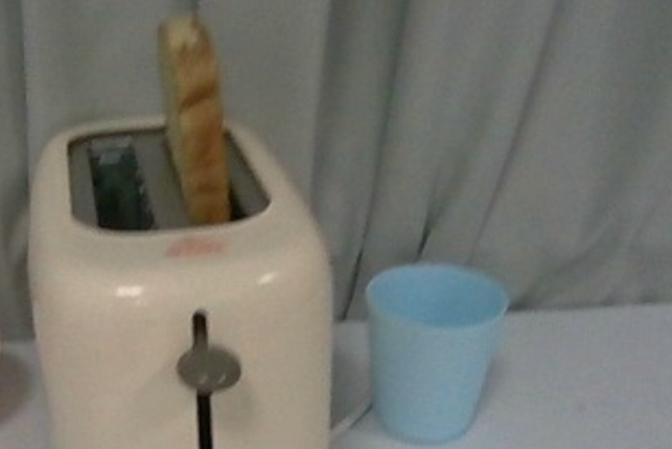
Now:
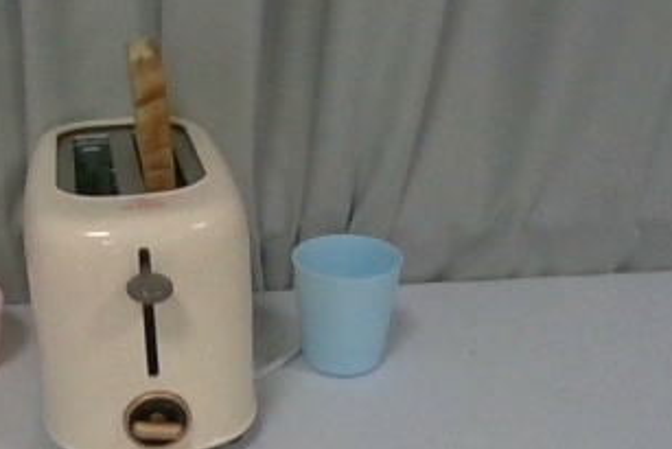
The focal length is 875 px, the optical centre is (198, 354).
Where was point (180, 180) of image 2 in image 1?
[235, 209]
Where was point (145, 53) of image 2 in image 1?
[189, 39]
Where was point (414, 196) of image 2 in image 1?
[502, 211]
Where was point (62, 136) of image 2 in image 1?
[74, 144]
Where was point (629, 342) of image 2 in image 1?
out of view
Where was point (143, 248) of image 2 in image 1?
[197, 313]
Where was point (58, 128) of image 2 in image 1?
[68, 131]
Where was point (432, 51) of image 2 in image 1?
[539, 34]
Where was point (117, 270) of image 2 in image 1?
[160, 339]
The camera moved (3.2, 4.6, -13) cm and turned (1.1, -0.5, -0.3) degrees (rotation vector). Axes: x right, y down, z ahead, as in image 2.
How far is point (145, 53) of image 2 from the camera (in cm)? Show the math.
Match in image 1: (189, 39)
Lens distortion: small
Corrected for the turn = (189, 39) rotated by (-1.1, 0.5, 0.3) degrees = (198, 58)
Disparity in x = 198 - 145 = 53 px
Pixels from centre = 198 - 198 = 0 px
Depth = (focal length * move right - pixels from centre * move ahead) / disparity = (875 * 3.2 - 0 * (-13)) / 53 = (2800 - 0) / 53 = 2800 / 53 = 52.8 cm
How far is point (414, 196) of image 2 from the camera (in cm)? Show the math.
Match in image 1: (502, 211)
Lens distortion: small
Corrected for the turn = (502, 211) rotated by (-1.1, 0.5, 0.3) degrees = (510, 229)
Disparity in x = 510 - 414 = 96 px
Pixels from centre = 510 - 198 = 312 px
Depth = (focal length * move right - pixels from centre * move ahead) / disparity = (875 * 3.2 - 312 * (-13)) / 96 = (2800 - (-4056)) / 96 = 6856 / 96 = 71.4 cm
